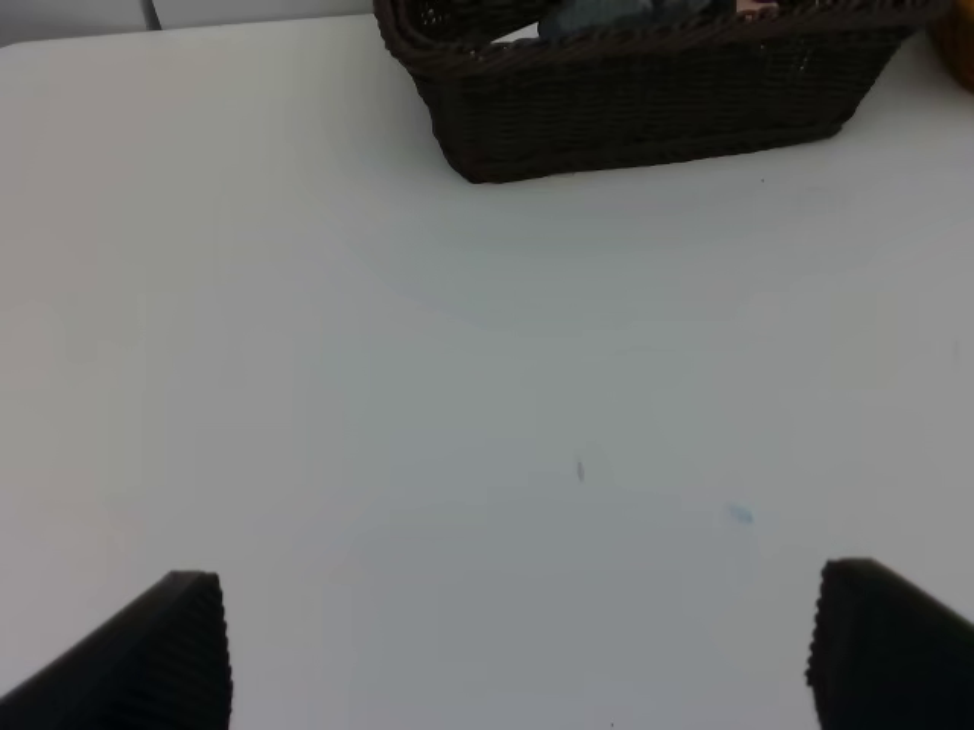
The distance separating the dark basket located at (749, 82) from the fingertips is 385 millimeters.
